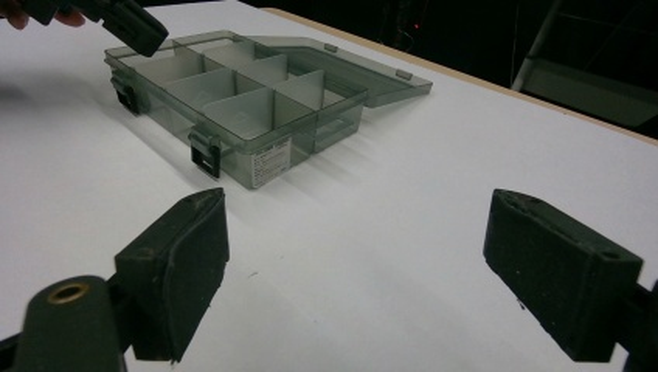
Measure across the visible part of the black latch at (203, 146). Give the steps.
Real size ≈ 3.2 cm
Edges: (201, 127), (208, 173)
Apparent size = √((208 − 201)² + (173 − 127)²) = 47 px
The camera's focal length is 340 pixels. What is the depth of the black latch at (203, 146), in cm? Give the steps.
Distance from the camera = focal length × real size ÷ apparent size = 340 × 3.2 ÷ 47 = 23.1 cm
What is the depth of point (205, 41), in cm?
34.1
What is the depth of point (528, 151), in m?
0.31
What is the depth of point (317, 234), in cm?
20.6
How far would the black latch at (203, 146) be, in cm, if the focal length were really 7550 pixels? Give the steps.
Distance from the camera = focal length × real size ÷ apparent size = 7550 × 3.2 ÷ 47 = 514.0 cm
